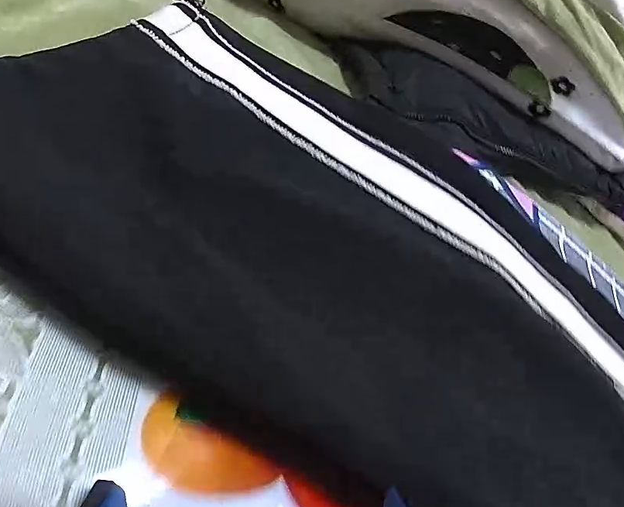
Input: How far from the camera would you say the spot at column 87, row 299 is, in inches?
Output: 5
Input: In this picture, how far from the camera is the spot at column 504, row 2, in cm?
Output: 39
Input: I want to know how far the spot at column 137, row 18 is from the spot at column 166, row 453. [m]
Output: 0.34
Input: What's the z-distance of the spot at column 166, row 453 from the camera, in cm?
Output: 12
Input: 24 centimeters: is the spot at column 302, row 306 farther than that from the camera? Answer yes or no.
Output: No.
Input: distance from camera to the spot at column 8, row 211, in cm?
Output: 13
